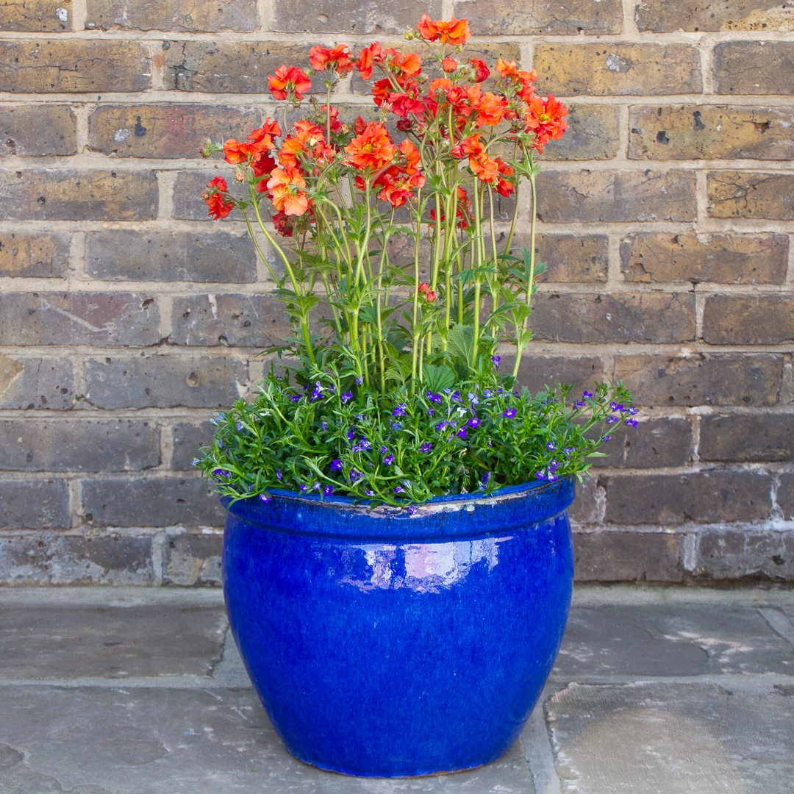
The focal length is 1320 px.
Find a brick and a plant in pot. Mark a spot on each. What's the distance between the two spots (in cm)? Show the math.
Brick: at (702, 378), depth ≈ 180.1 cm
Plant in pot: at (401, 415), depth ≈ 132.1 cm
Gap across the image ≈ 41.4 cm
Depth gap = 180.1 − 132.1 = 48.0 cm
Distance = √(gap across the image² + depth gap²) = √(41.4² + 48.0²) = 63.4 cm
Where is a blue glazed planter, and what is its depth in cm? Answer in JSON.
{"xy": [399, 622], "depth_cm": 127.7}
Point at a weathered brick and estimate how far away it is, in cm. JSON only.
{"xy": [166, 128], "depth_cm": 177.0}
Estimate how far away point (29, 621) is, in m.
1.753
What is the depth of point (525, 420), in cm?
131.8
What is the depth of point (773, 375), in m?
1.801
